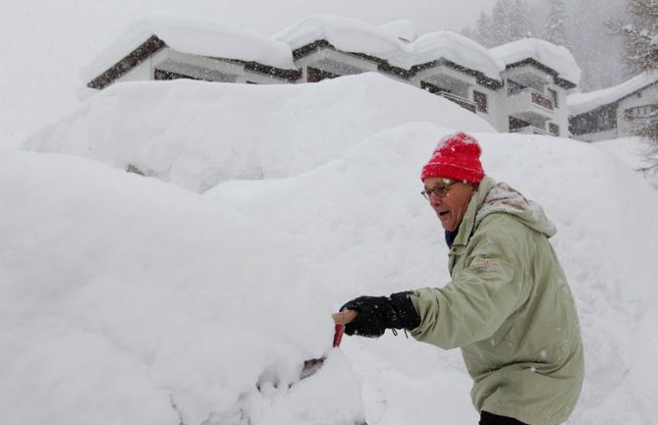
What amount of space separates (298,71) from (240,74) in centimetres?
253

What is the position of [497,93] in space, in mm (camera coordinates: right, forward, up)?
(9175, 26219, 6473)

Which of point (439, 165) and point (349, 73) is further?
point (349, 73)

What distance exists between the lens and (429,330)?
159 cm

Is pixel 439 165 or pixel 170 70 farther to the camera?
pixel 170 70

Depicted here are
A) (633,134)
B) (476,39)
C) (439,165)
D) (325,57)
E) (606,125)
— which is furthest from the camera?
(476,39)

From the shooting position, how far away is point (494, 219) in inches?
72.1

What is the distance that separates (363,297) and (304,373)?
1.15 ft

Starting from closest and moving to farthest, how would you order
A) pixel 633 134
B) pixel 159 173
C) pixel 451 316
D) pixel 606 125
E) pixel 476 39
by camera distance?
pixel 451 316 → pixel 159 173 → pixel 633 134 → pixel 606 125 → pixel 476 39

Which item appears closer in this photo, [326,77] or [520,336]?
[520,336]

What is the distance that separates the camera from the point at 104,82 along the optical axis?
19.9 metres

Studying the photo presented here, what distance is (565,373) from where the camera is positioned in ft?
6.17

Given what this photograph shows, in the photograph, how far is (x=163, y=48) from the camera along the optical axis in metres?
16.4

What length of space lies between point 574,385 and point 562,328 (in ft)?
0.85

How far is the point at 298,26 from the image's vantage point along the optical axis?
59.8 ft

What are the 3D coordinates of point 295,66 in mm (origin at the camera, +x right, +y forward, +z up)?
(-1360, 19312, 5872)

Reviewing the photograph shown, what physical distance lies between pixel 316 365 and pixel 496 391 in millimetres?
864

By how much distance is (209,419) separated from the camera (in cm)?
123

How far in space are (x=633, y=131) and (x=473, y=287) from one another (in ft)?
55.4

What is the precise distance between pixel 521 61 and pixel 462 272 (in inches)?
1044

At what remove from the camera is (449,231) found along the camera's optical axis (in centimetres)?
223

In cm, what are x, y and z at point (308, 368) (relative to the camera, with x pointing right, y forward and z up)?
(-6, 148, -48)

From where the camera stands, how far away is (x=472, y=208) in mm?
1984
